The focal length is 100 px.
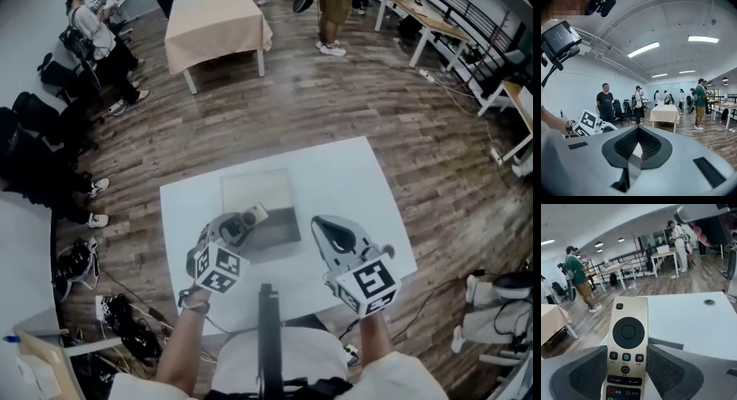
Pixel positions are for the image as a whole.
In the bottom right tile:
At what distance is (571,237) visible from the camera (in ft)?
11.803

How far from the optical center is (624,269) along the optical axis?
4103 mm

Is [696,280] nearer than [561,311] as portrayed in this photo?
No

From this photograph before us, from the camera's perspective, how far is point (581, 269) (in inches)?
71.14

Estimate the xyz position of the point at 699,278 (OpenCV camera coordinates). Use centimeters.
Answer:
(167.1, -63.6, 246.7)

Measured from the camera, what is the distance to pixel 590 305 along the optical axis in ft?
7.309

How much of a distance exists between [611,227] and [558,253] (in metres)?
3.490

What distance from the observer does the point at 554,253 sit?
368.4cm

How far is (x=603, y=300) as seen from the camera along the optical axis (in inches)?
112.62

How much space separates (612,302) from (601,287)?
1958 mm

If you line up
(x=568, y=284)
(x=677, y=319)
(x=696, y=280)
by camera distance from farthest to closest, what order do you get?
(x=696, y=280)
(x=568, y=284)
(x=677, y=319)

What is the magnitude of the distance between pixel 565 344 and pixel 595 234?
4.085 meters

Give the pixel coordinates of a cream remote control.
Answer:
(626, 371)

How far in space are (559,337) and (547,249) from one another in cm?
478.5

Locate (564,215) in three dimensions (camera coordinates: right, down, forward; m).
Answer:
(-3.003, -3.634, 2.508)

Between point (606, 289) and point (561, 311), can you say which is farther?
point (606, 289)

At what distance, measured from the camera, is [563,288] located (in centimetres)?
436.9

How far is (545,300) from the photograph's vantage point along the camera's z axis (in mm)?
3512
